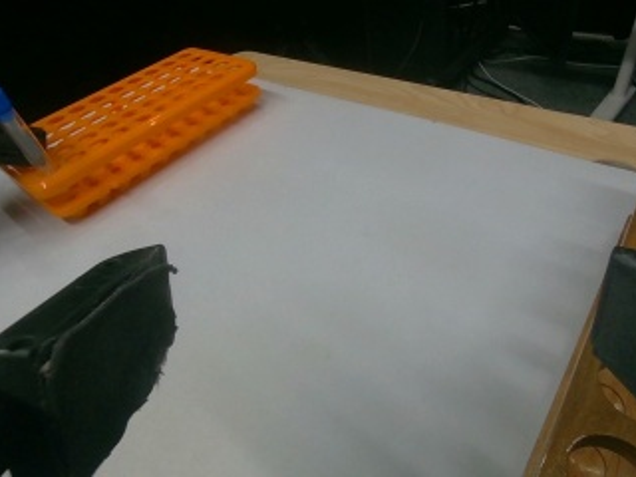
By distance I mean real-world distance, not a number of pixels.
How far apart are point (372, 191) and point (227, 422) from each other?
19.8cm

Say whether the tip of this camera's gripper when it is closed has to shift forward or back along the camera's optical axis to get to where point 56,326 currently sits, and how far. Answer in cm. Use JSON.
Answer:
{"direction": "back", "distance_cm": 5.1}

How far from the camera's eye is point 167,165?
16.71 inches

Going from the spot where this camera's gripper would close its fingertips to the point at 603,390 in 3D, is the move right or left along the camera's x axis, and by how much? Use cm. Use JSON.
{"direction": "right", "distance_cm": 7.0}

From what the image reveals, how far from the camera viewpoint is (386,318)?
10.04 inches

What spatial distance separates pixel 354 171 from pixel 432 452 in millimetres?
230

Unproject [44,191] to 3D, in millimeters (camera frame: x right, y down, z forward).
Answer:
(-216, -37, 350)

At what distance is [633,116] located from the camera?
4.499 ft

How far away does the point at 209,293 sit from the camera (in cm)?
29.6

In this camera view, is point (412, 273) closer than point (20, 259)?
Yes

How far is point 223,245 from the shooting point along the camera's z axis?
32.8 cm

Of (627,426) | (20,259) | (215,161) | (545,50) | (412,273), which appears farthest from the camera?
(545,50)

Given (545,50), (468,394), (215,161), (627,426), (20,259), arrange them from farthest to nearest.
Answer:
(545,50)
(215,161)
(20,259)
(468,394)
(627,426)

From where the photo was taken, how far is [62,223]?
386mm

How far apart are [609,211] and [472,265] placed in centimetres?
10.6

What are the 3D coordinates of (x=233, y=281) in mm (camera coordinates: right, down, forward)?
(-57, 29, 300)

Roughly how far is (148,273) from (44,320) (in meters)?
0.019

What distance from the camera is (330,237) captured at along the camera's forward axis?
0.314 m

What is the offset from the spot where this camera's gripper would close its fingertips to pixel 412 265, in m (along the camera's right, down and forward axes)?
(0.048, 0.011, 0.169)

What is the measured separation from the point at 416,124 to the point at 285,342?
250mm

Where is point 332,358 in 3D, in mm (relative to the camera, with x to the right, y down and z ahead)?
(9, 68, 243)

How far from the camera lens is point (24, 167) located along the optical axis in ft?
1.194

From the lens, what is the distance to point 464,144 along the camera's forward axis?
367 millimetres

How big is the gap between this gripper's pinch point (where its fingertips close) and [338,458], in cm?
13.5

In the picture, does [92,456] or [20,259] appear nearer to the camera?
[92,456]

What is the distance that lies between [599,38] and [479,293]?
82.81 inches

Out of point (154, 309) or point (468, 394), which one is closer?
point (154, 309)
